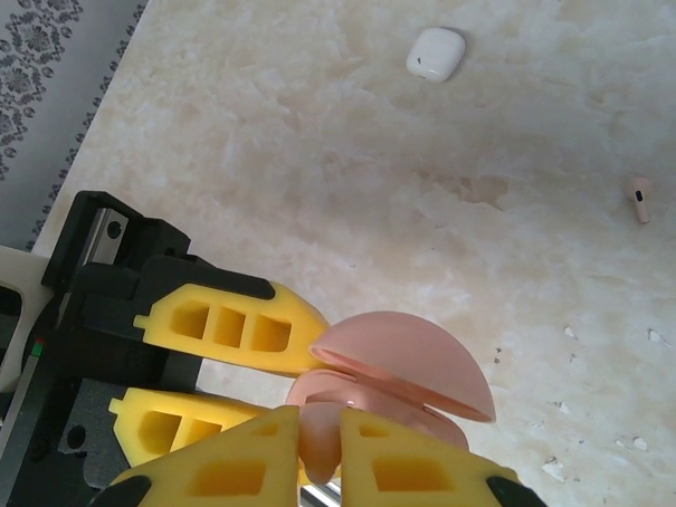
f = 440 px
Making a collage where they overlap and the real depth order is kept, which of the lid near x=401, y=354 or the earbud near x=639, y=187 goes behind?
the earbud
After the wrist spins the camera 360 degrees about its viewing axis, where does the earbud near x=639, y=187 appear, right or left?
right
In a horizontally flipped copy of this photo, is the lid to the left or right of the earbud near x=639, y=187?
right
